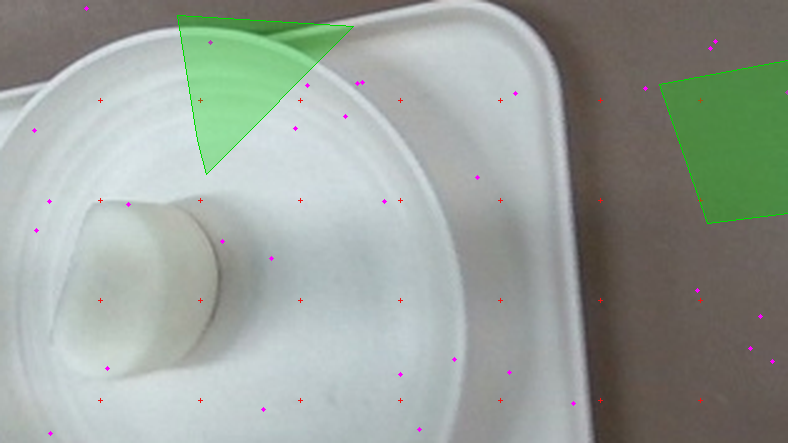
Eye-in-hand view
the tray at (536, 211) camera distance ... 0.307 m
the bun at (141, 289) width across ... 0.053 m
